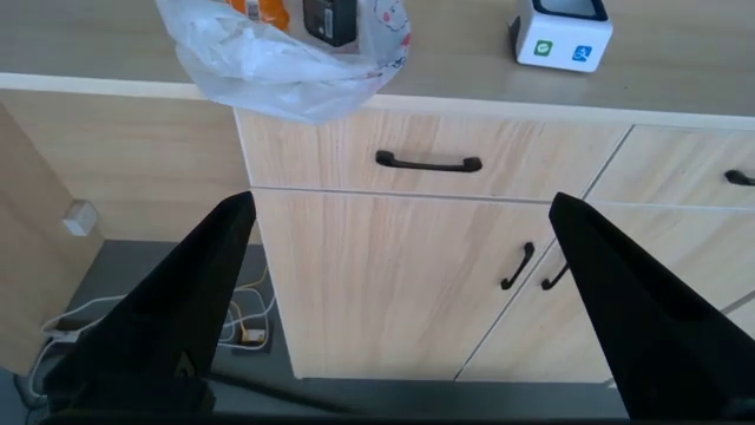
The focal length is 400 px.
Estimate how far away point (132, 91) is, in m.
0.390
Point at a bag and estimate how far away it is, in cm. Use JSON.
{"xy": [263, 70], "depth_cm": 31.6}
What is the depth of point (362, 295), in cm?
70.9
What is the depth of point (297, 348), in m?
0.892
